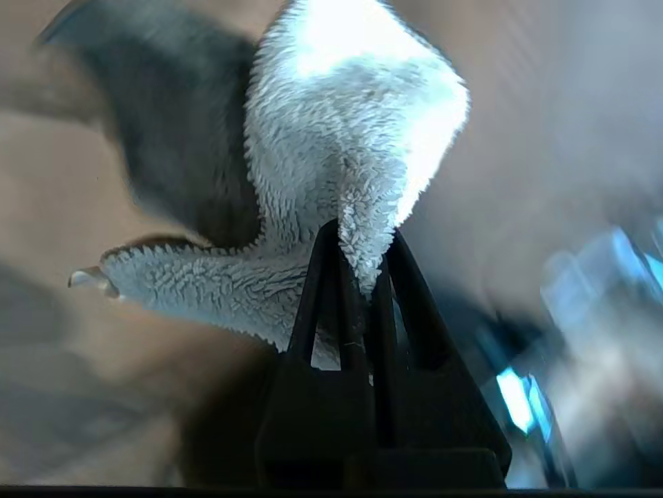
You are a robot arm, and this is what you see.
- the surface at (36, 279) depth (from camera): 362 millimeters.
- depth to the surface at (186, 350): 512 millimeters.
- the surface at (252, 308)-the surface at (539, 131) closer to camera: The surface at (252, 308).
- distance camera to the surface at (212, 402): 567 millimeters.
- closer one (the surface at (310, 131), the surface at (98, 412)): The surface at (310, 131).
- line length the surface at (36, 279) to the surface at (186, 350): 192 millimeters.
